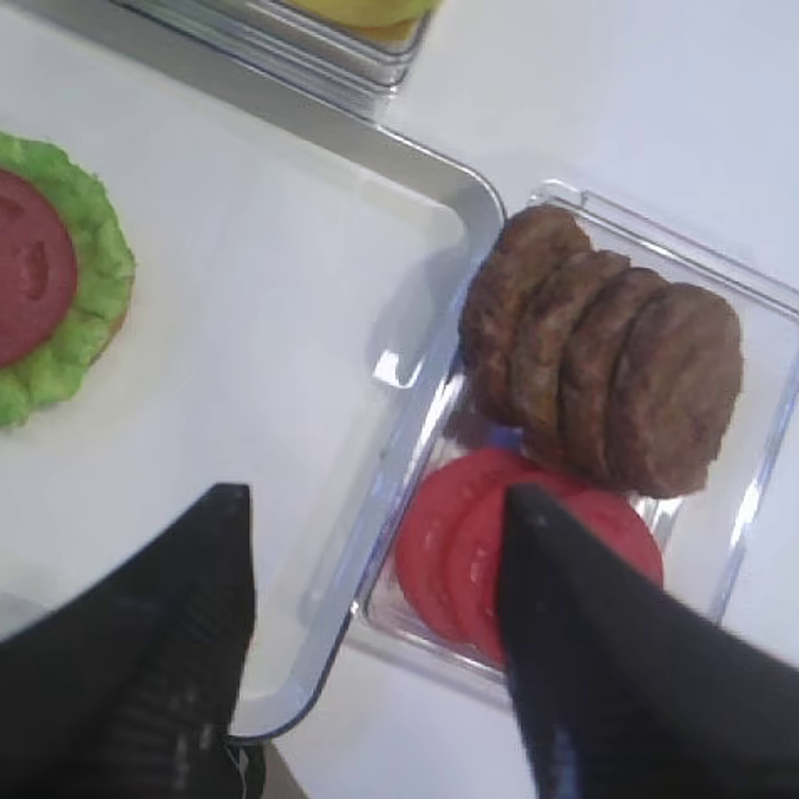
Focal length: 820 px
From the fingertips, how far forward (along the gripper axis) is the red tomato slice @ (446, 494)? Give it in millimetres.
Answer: 170 millimetres
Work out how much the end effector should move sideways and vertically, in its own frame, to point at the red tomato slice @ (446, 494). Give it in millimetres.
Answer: right by 26 millimetres, down by 89 millimetres
